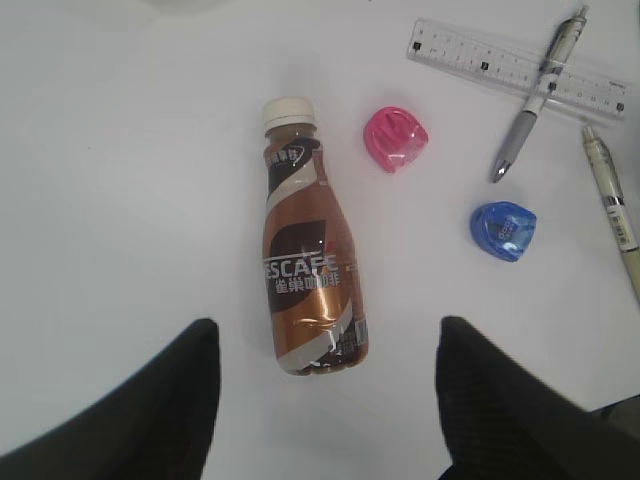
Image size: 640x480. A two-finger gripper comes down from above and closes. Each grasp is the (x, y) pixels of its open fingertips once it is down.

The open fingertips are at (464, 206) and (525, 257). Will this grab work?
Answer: Yes

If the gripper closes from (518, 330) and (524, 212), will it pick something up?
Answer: No

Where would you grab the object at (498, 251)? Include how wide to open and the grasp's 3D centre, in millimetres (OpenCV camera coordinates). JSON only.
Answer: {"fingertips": [[492, 187], [500, 278]], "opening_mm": 64, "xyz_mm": [124, 6, 348]}

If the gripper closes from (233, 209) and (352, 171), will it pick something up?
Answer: Yes

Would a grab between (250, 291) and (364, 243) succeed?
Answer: Yes

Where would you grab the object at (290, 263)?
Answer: [[241, 239], [363, 222]]

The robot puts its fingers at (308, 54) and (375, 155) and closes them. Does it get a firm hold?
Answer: No

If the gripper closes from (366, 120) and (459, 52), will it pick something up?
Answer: No

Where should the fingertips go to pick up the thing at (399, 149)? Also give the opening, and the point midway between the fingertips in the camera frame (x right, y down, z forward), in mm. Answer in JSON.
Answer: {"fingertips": [[363, 104], [419, 174]], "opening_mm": 63, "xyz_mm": [49, -59, 342]}

